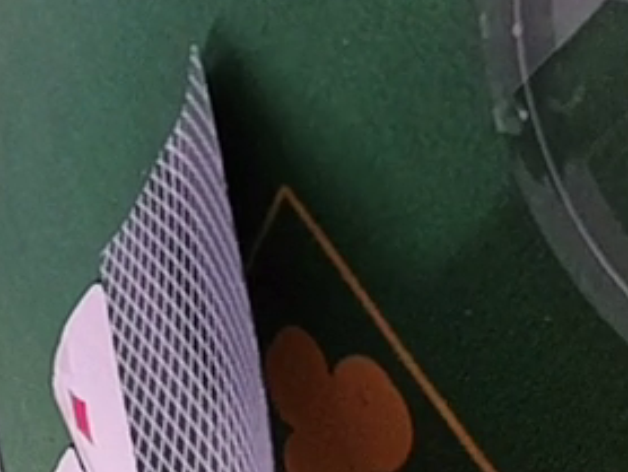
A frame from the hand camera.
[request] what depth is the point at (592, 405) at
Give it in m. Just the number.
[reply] 0.069
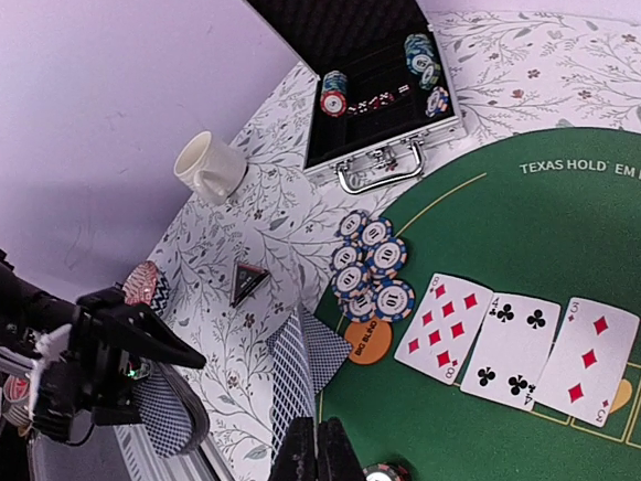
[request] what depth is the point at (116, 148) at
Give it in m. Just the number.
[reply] 0.633
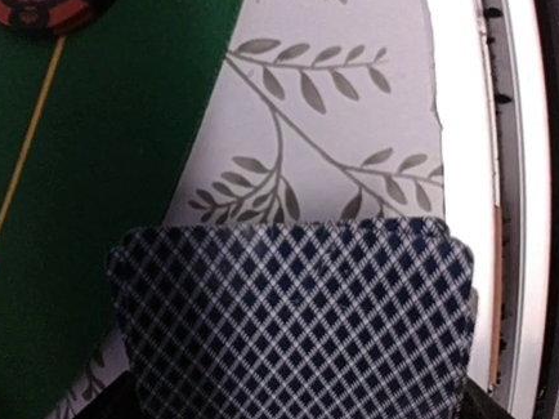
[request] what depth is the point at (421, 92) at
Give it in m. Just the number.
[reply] 0.082
